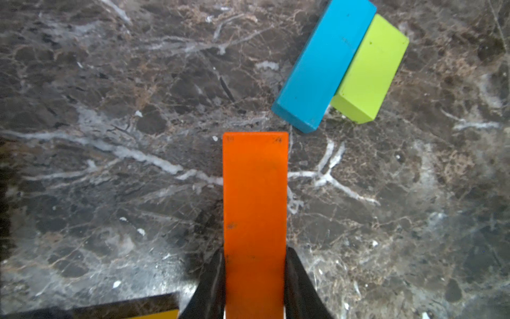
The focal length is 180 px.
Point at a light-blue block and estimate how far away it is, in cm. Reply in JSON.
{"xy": [301, 103], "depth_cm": 10.8}
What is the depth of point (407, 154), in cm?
13.6
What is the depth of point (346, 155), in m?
0.128
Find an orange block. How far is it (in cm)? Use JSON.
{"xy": [254, 152], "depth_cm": 7.9}
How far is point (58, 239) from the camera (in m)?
0.097
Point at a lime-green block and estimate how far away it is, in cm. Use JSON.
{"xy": [364, 88], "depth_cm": 11.6}
